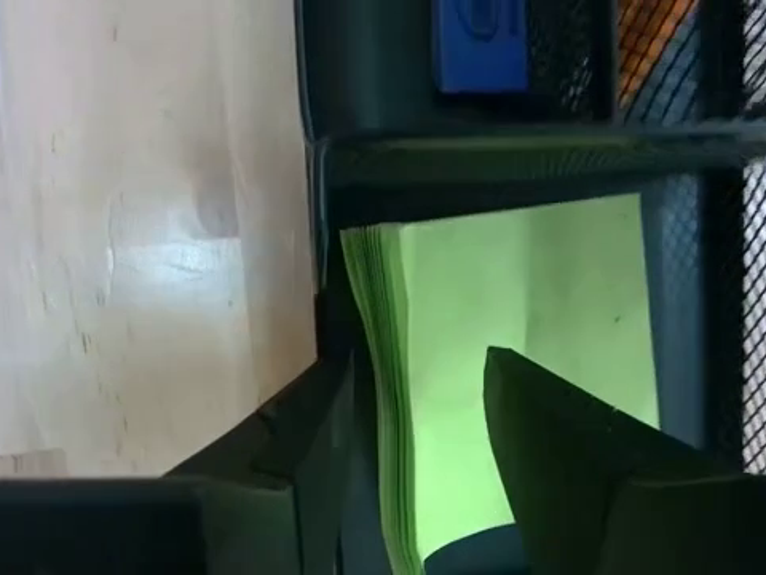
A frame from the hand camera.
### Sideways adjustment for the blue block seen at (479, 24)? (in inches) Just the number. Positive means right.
0.4

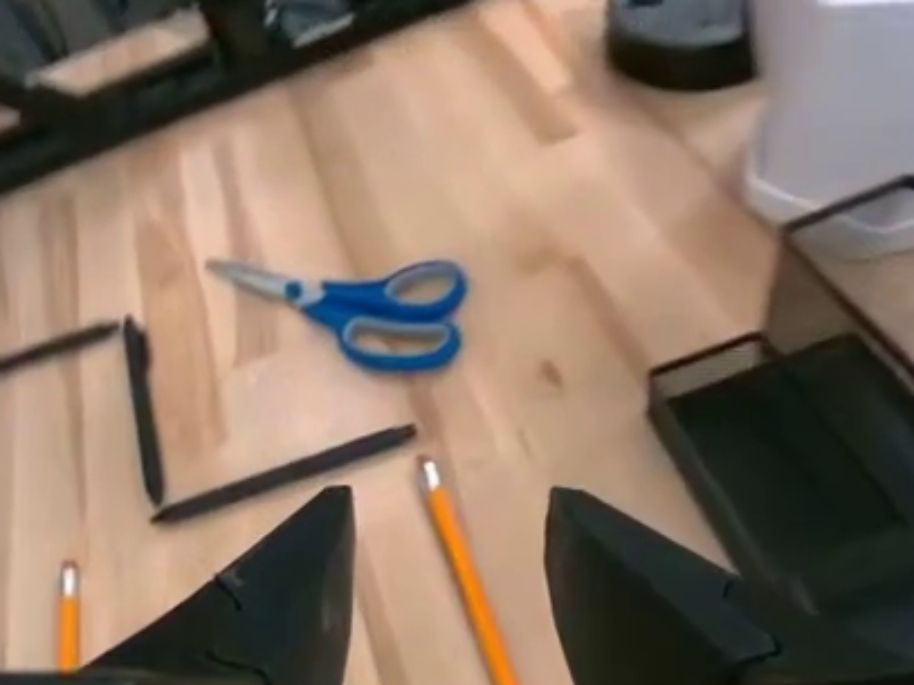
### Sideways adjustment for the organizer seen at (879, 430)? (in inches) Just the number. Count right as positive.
7.4

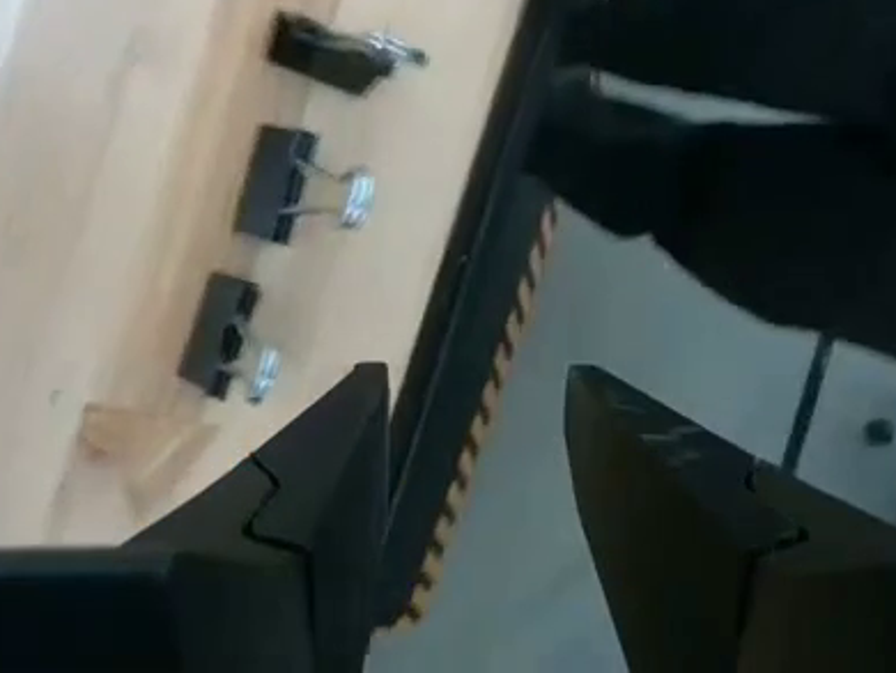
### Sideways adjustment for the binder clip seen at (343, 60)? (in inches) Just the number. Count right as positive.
-1.2

